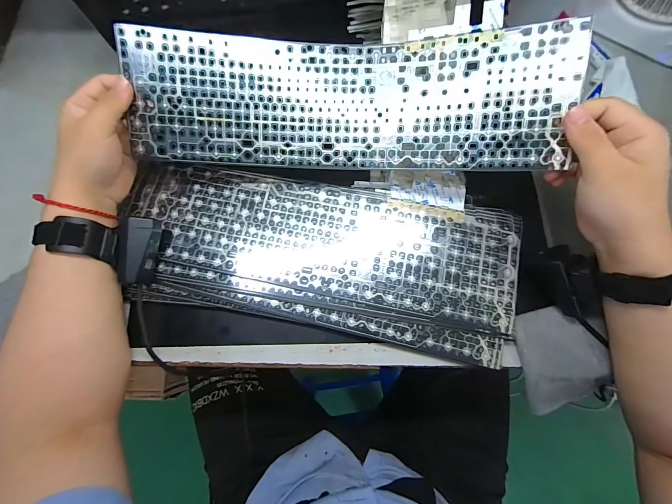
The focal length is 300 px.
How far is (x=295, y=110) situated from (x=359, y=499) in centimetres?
44.7

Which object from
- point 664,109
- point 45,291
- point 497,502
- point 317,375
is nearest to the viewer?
point 45,291

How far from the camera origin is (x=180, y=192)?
36.5 cm

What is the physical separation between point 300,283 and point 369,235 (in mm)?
93

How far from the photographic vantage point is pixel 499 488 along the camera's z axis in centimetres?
52.6

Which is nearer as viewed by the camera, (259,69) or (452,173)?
(259,69)

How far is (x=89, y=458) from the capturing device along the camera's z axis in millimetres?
280

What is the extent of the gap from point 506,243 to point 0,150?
663 millimetres

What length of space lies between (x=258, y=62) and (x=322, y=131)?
0.305 feet

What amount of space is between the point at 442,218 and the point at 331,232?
0.125 metres

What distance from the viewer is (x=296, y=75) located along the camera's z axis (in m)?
0.313

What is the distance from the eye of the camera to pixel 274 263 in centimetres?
33.6

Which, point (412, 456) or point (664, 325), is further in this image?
point (412, 456)

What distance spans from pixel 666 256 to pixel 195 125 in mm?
439

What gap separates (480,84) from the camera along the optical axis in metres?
0.281

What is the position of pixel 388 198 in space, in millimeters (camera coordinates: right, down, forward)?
(60, -61, 348)

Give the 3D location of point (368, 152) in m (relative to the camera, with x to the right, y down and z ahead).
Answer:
(0.034, -0.104, 0.316)

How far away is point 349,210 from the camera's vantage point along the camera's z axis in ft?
1.143

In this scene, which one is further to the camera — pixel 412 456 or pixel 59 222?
pixel 412 456

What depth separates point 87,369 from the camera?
0.293 metres

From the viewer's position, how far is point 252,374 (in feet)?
1.948

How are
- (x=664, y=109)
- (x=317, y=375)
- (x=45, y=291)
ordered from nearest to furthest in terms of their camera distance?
(x=45, y=291) → (x=664, y=109) → (x=317, y=375)

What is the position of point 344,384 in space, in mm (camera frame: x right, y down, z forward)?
(32, 483, 1108)
